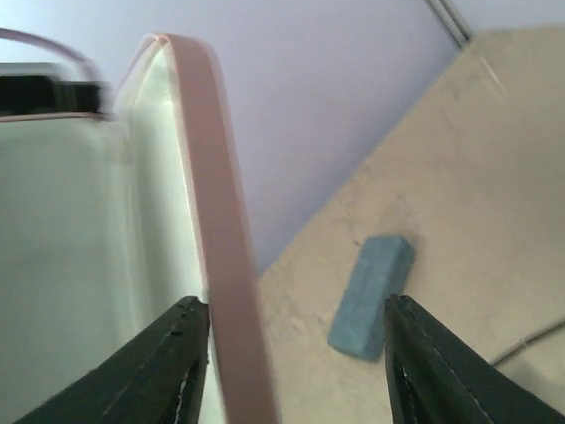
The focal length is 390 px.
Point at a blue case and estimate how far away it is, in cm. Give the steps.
Location: (372, 296)
Opposite edges: (350, 356), (392, 236)
Size in the image = √((392 − 350)² + (356 − 236)²) = 127 px
Actual size ≈ 16.3 cm
Distance = focal length × actual size / size in the image = 390 × 16.3 / 127 = 50.1 cm
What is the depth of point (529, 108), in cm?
54.4
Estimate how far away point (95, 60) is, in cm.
61.7
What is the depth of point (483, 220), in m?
0.482
